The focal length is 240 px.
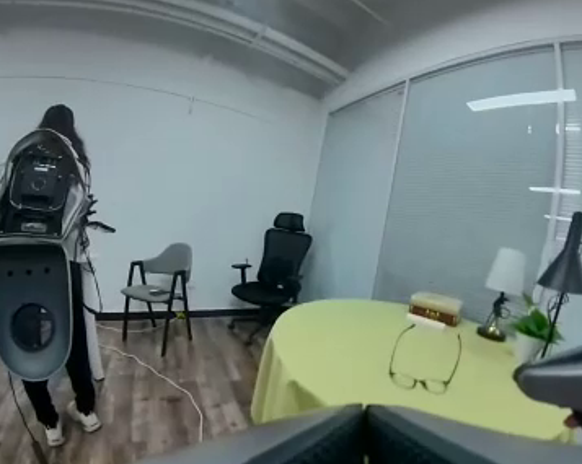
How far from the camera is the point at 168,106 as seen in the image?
234.0cm

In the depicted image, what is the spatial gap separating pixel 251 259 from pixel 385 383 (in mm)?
2398

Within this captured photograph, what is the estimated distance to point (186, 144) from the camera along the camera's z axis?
2.440m

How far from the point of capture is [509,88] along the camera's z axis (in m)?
1.023

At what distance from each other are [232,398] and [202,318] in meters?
1.372

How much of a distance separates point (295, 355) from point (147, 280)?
215.8 cm

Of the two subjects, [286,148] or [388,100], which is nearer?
[388,100]

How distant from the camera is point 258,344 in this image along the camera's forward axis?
6.934 ft

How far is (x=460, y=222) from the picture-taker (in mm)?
1218

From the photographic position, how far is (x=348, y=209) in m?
2.212

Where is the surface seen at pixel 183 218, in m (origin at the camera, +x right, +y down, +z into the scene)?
(-1.059, -0.146, 2.471)

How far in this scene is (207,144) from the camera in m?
2.518

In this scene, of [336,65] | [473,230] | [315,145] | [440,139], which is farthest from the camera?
[315,145]

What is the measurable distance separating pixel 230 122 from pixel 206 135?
0.284 meters

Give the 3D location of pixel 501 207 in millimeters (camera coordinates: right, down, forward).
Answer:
(1083, -181, 1009)

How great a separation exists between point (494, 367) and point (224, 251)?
2.517 meters

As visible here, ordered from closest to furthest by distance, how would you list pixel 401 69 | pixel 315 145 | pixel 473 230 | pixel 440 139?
pixel 473 230 → pixel 440 139 → pixel 401 69 → pixel 315 145

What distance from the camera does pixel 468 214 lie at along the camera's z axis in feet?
3.875

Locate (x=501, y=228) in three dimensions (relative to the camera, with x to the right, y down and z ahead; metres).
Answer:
(1.074, -0.064, 0.992)

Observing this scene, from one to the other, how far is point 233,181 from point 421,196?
1.853m

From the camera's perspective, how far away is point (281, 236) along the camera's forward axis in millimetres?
2619

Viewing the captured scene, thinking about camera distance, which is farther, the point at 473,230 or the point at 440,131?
the point at 440,131

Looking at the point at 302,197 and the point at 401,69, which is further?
the point at 302,197
